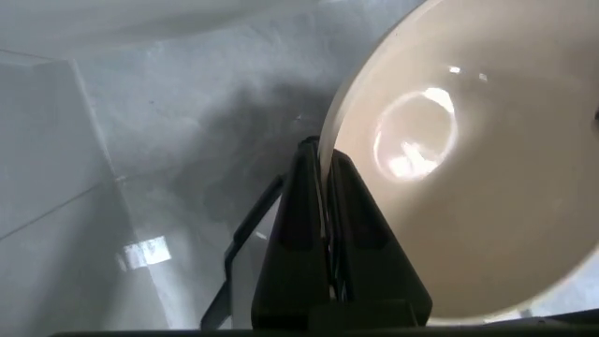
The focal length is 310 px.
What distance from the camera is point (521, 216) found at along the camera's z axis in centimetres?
14.7

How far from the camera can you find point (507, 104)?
5.88 inches

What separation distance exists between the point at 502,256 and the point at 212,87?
0.55 meters

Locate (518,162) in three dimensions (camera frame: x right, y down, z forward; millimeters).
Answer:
(110, -5, 151)

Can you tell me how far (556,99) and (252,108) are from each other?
20.73 inches

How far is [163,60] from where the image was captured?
1.822ft

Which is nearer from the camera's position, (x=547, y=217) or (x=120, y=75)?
(x=547, y=217)

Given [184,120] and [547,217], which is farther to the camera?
[184,120]

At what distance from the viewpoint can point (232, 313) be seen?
1.594 feet

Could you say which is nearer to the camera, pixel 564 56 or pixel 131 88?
pixel 564 56

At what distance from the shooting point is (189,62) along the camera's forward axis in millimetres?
563

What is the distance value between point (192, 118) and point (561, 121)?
22.53 inches

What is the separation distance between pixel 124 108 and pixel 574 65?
63.6 cm

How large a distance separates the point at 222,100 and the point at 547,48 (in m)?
0.54

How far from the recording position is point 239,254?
17.72 inches

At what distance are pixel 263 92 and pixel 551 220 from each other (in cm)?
53.1

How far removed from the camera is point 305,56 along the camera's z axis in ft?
1.94

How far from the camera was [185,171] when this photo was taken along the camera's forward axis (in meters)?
0.63

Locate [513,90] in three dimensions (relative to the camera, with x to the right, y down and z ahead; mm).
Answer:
(103, -40, 145)

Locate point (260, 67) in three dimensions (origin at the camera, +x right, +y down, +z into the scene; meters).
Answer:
(-0.076, -0.203, 0.586)

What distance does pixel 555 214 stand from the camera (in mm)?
142
